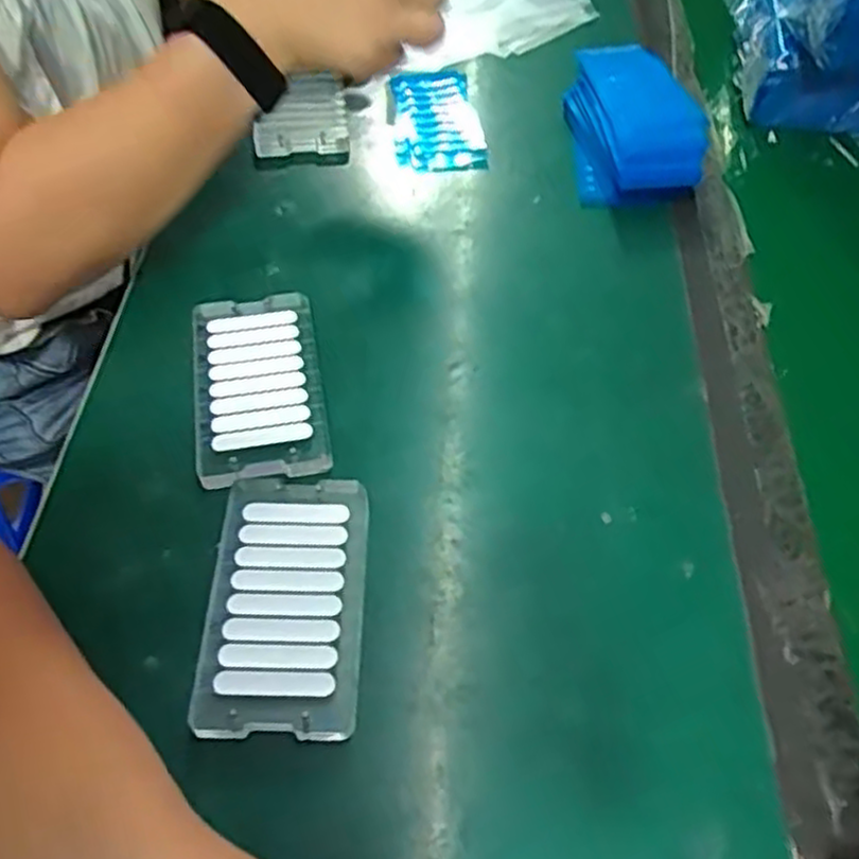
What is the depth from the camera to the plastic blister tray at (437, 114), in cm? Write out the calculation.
Edges: (438, 71), (438, 172)
Real size across the line of sight ≈ 7.5 cm
Size in the image = 172 − 71 = 101 px
Focal length ≈ 790 px
Distance = focal length × real size / size in the image = 790 × 7.5 / 101 = 58.7 cm
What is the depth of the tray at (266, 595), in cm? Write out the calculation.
Edges: (286, 481), (271, 733)
Real size across the line of sight ≈ 11.6 cm
Size in the image = √((286 − 271)² + (733 − 481)²) = 252 px
Distance = focal length × real size / size in the image = 790 × 11.6 / 252 = 36.4 cm
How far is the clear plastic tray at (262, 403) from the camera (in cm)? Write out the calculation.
Edges: (262, 299), (262, 478)
Real size across the line of sight ≈ 9.8 cm
Size in the image = 478 − 299 = 179 px
Distance = focal length × real size / size in the image = 790 × 9.8 / 179 = 43.3 cm
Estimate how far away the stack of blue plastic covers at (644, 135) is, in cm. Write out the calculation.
Edges: (635, 44), (635, 203)
Real size across the line of sight ≈ 11.2 cm
Size in the image = 203 − 44 = 159 px
Distance = focal length × real size / size in the image = 790 × 11.2 / 159 = 55.6 cm
